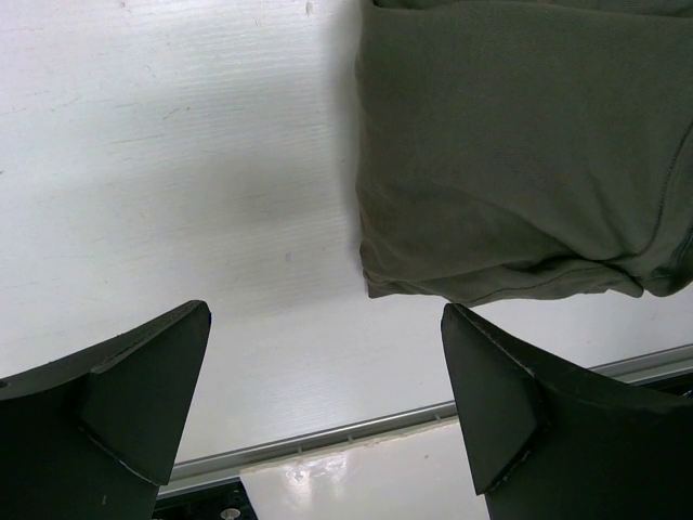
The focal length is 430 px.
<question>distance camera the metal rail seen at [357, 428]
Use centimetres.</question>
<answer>42.1 centimetres</answer>
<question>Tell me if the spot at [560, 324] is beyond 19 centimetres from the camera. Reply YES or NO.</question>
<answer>YES</answer>
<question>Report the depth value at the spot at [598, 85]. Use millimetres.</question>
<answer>237 millimetres</answer>
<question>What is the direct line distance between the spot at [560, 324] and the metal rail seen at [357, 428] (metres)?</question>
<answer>0.217 metres</answer>
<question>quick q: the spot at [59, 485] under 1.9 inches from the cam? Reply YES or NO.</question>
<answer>NO</answer>
